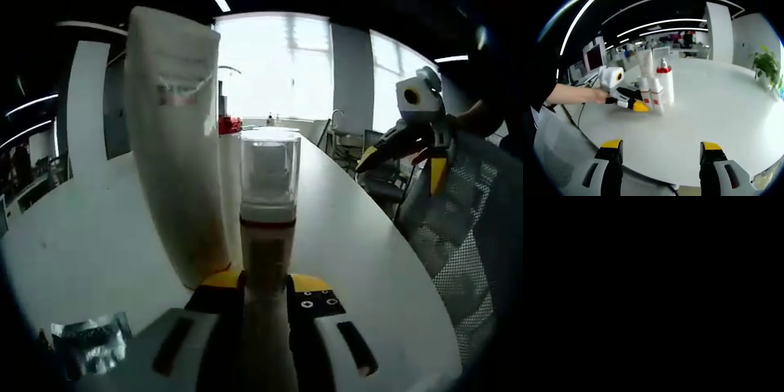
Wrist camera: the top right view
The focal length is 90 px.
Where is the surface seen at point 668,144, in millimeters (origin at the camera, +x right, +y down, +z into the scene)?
(22, 98, 185)

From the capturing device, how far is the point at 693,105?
0.900 feet

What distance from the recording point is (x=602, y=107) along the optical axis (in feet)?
1.156

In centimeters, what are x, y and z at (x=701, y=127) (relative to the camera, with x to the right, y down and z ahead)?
(11.4, 6.6, 20.5)

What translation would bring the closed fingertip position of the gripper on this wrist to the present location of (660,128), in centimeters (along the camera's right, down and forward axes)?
(-0.6, 1.5, 9.9)

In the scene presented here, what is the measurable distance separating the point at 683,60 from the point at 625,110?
83.2cm

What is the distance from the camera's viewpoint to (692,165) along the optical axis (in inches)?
5.28

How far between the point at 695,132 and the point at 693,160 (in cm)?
7.4

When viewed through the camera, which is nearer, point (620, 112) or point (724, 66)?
point (620, 112)

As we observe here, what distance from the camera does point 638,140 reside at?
0.204 meters

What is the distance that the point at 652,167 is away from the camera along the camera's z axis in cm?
14.5

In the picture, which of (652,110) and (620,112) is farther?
(620,112)

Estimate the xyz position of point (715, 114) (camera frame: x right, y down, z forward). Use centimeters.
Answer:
(17.9, 3.7, 22.8)

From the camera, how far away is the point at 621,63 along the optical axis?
2.951 meters

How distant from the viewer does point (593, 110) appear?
349 millimetres

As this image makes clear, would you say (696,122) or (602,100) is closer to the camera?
(696,122)

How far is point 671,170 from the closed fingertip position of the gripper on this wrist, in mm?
84

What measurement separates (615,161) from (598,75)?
232 mm

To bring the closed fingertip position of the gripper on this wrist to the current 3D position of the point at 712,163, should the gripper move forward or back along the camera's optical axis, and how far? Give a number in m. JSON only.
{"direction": "back", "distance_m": 0.075}

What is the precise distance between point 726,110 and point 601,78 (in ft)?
1.343

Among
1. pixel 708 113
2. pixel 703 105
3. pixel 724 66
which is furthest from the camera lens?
pixel 724 66

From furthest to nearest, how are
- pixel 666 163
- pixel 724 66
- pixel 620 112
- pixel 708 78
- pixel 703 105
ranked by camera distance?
pixel 724 66 → pixel 708 78 → pixel 620 112 → pixel 703 105 → pixel 666 163

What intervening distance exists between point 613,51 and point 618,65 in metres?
1.790

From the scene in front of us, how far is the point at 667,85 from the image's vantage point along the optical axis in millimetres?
237

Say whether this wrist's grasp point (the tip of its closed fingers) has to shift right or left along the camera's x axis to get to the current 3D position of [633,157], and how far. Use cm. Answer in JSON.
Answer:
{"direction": "left", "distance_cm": 7.0}

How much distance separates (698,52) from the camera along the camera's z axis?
5.929 ft
